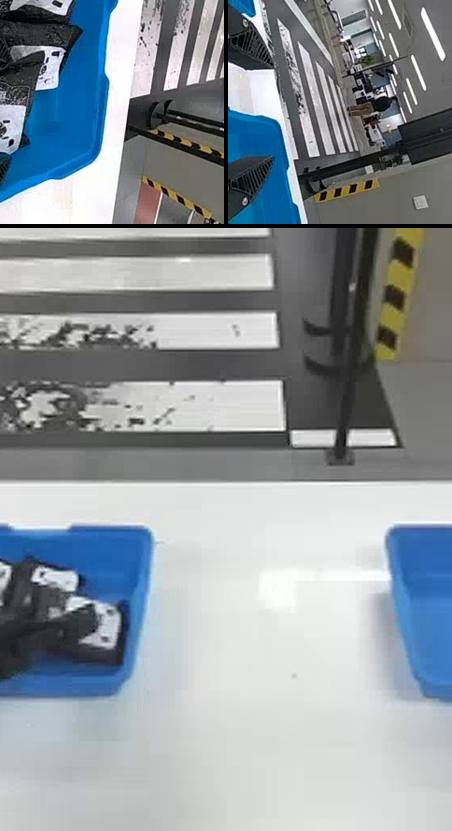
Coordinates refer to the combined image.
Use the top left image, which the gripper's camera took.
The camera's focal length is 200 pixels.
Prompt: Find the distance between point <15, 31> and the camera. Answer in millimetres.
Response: Around 174 mm.

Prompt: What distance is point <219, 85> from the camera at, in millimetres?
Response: Its depth is about 4799 mm.

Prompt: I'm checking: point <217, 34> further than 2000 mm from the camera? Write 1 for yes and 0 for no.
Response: 1

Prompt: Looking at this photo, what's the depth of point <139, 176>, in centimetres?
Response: 261.9 cm from the camera.

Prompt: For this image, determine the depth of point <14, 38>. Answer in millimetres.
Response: Looks like 176 mm.

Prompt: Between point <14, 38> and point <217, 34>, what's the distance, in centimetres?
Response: It comes to 401.4 cm.

